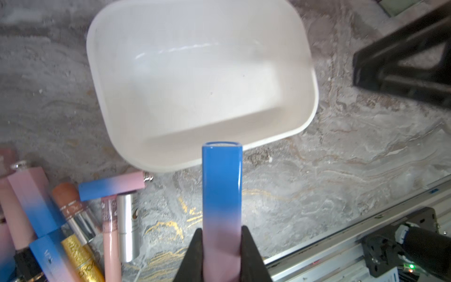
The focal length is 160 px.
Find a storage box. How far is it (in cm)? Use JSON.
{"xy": [202, 92], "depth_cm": 22.8}
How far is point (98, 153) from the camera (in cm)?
20.0
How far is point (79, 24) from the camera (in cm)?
19.9
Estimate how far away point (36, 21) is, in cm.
18.9
